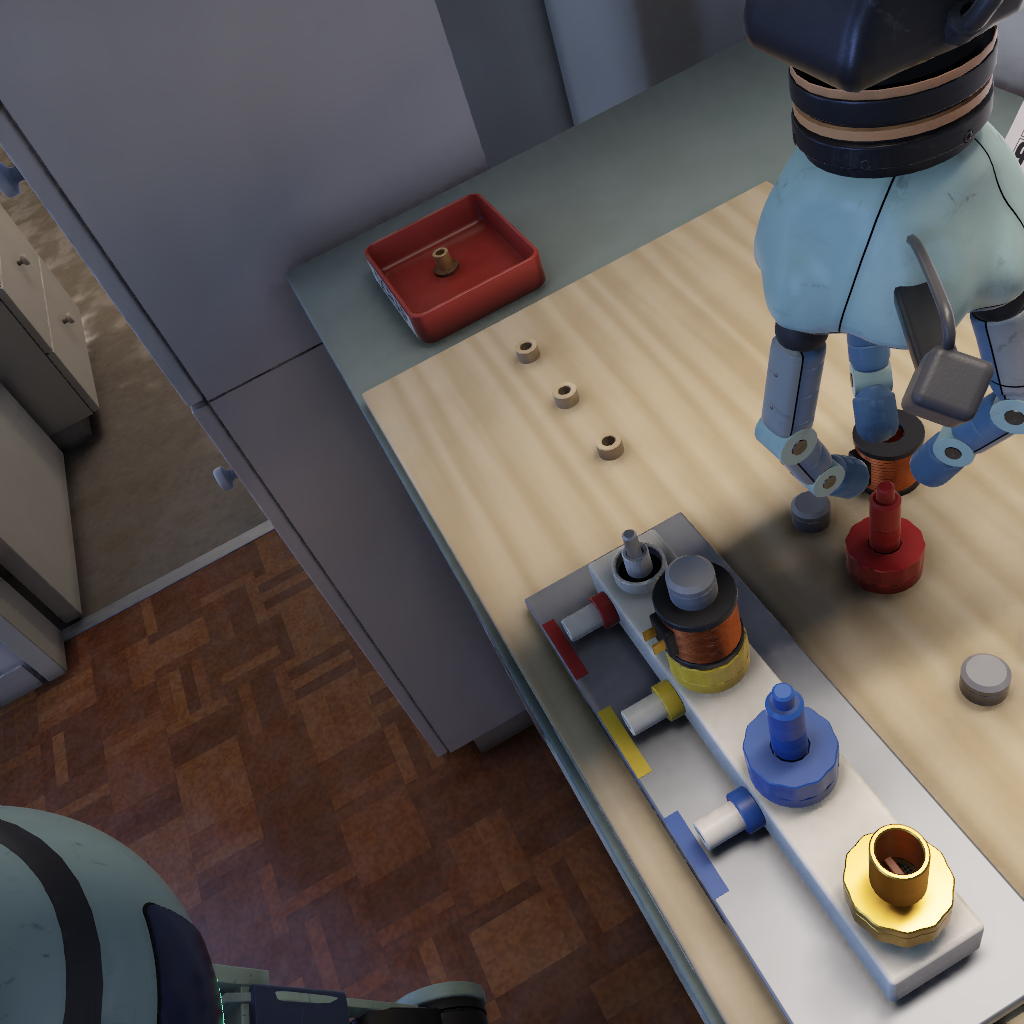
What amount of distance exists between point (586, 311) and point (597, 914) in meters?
0.937

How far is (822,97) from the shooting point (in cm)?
28.5

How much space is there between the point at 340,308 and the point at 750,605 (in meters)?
0.471

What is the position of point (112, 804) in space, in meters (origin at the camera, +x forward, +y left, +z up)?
(1.655, 0.694, -0.508)

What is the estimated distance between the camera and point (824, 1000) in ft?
1.161

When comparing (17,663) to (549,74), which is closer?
(549,74)

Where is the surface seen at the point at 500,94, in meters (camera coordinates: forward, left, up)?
(1.552, 0.019, 0.680)

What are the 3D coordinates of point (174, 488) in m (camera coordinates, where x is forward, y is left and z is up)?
(2.190, 0.775, 0.054)

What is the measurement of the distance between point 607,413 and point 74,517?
6.382 feet

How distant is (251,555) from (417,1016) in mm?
1258

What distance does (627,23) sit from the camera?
1.275m

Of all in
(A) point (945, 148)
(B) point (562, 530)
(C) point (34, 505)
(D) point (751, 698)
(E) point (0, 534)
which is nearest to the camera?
(A) point (945, 148)

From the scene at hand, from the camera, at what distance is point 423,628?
1.276m

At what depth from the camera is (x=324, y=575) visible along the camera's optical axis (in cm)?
114.7

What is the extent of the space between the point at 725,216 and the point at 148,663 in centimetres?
152.1

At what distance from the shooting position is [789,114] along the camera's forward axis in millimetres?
803

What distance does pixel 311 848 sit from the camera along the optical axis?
1.494 metres

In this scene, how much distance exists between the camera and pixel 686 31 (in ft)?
3.764

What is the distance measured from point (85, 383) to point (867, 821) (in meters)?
2.382

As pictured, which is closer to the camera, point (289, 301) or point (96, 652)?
point (289, 301)

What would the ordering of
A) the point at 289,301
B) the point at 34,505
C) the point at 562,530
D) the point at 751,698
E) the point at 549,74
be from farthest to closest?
the point at 34,505
the point at 549,74
the point at 289,301
the point at 562,530
the point at 751,698

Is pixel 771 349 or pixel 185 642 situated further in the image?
pixel 185 642

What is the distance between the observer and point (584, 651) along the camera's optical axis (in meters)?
0.483
